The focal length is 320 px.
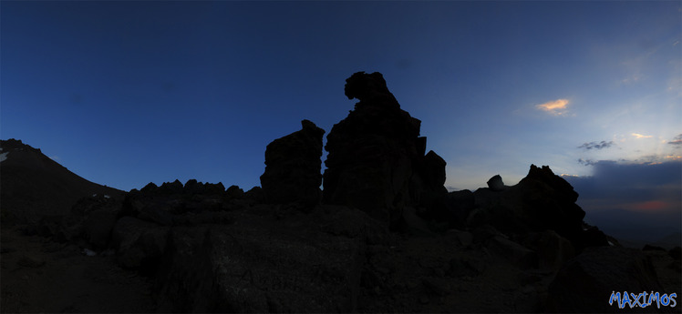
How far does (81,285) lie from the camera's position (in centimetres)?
702

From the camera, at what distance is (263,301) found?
4.93 meters

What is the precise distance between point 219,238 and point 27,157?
40037mm

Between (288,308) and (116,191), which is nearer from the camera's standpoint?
(288,308)

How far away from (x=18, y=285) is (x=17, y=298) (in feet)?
1.82

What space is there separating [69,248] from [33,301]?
120 inches

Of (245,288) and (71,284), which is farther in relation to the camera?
(71,284)

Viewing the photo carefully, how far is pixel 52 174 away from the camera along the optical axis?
106 feet

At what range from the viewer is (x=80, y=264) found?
7.98 metres

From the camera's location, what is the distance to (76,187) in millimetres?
33125

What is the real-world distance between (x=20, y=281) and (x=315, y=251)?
20.6ft

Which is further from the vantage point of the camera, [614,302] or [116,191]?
[116,191]

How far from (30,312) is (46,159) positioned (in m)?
40.4

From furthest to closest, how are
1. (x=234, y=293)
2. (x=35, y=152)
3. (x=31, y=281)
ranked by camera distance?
(x=35, y=152) → (x=31, y=281) → (x=234, y=293)

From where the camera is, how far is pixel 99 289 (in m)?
6.92

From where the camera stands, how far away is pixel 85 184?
35.8 m

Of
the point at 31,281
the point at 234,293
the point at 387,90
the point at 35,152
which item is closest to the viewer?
the point at 234,293

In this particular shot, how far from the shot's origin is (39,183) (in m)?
29.3

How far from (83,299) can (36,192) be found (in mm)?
30270

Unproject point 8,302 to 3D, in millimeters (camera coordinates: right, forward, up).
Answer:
(-6343, 6031, -2784)

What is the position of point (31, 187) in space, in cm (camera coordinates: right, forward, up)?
(-2737, 2794, -274)

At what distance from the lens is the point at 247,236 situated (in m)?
6.90

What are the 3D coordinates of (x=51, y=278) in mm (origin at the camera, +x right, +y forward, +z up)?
(-6509, 7105, -2727)
